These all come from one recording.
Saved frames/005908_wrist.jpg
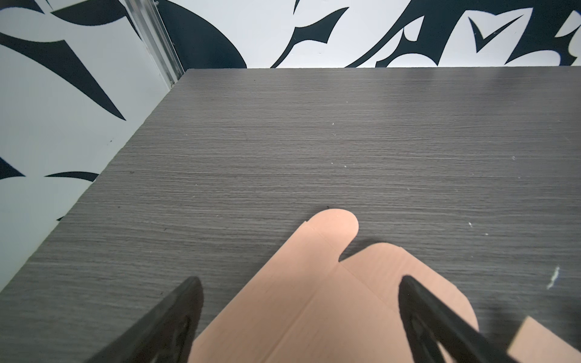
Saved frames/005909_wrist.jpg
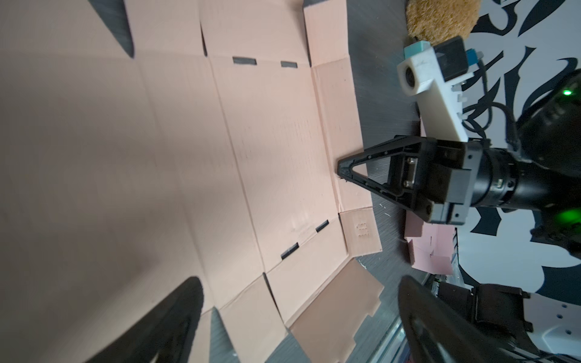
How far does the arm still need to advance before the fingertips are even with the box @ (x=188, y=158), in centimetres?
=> 5.3
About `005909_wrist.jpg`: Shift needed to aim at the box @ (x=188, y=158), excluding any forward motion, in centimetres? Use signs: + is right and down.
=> -6.4, -4.1
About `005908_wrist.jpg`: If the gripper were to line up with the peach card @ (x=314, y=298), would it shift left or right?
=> right
